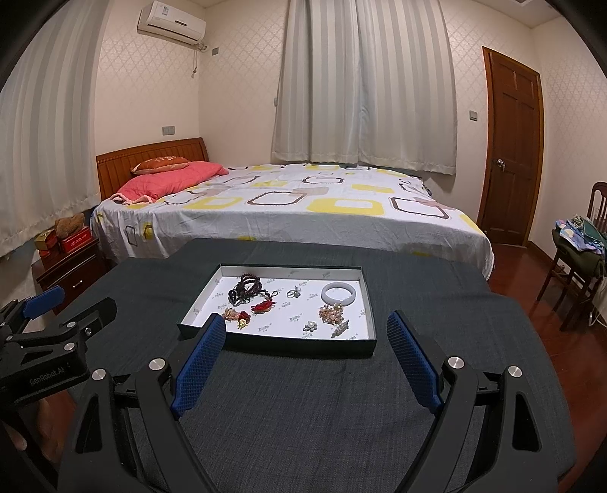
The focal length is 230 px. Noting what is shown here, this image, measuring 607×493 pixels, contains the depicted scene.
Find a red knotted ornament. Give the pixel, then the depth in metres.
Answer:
(263, 305), 0.421 metres

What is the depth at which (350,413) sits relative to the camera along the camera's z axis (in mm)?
242

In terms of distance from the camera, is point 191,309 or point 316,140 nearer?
point 191,309

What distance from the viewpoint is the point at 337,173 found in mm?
1584

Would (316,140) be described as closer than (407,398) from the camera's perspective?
No

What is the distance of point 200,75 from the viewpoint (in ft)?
5.824

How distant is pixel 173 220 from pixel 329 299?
2.545ft

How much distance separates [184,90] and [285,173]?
60.89 inches

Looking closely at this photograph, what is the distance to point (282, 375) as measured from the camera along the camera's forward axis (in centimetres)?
30.1

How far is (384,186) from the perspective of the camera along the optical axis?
1170mm

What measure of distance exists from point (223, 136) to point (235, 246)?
6.278 feet

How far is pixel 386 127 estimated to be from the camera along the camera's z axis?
1.657m

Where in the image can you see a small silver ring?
(293,293)

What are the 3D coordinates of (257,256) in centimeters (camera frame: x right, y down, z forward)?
(-14.1, 0.6, 65.8)

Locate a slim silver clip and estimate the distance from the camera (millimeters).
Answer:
[339, 329], 376 millimeters

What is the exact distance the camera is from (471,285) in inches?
18.82

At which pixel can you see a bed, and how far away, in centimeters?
(288, 212), 75.1 centimeters

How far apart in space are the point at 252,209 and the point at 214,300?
433 mm

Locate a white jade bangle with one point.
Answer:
(338, 294)

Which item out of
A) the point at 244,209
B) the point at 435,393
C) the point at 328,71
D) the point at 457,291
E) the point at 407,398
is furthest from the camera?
the point at 328,71

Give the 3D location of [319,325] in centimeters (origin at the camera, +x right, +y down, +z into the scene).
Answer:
(2.2, 12.4, 39.0)

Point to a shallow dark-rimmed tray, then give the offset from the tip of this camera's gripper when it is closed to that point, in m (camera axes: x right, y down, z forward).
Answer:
(365, 304), offset (0.110, 0.057, 0.293)

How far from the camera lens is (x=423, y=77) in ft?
4.459
